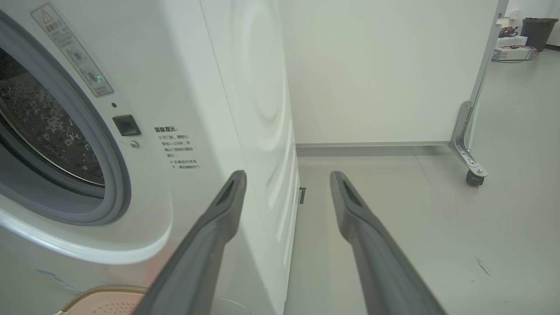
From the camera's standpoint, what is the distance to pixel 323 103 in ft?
2.596

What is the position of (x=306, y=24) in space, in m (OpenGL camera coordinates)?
(0.096, 0.464, -0.654)

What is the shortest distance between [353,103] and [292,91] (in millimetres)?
230

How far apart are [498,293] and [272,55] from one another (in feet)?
2.381

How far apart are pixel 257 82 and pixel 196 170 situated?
7.56 inches

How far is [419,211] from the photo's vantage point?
0.652 m

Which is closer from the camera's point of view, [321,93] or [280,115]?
[280,115]

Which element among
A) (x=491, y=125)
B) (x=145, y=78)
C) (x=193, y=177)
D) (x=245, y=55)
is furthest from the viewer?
(x=491, y=125)

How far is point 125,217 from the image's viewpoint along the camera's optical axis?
32.6cm

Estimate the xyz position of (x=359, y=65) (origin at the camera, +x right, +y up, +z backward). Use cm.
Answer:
(27.9, 35.8, -69.7)

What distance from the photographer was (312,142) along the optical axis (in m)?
0.898

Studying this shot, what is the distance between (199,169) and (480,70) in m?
0.914

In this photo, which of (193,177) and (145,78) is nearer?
(145,78)

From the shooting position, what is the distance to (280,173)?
0.474 metres

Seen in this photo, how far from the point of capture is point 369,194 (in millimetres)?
745

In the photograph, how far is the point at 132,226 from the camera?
338 millimetres

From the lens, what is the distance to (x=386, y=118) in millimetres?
787

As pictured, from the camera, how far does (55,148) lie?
1.413ft

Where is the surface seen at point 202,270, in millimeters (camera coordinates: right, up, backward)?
(-22, -29, -63)

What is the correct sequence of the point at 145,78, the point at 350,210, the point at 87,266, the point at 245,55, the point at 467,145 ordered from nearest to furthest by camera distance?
the point at 350,210 → the point at 145,78 → the point at 245,55 → the point at 87,266 → the point at 467,145

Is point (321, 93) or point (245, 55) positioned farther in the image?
point (321, 93)

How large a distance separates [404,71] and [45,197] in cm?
97.8

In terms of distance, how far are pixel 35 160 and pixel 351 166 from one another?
0.931 metres
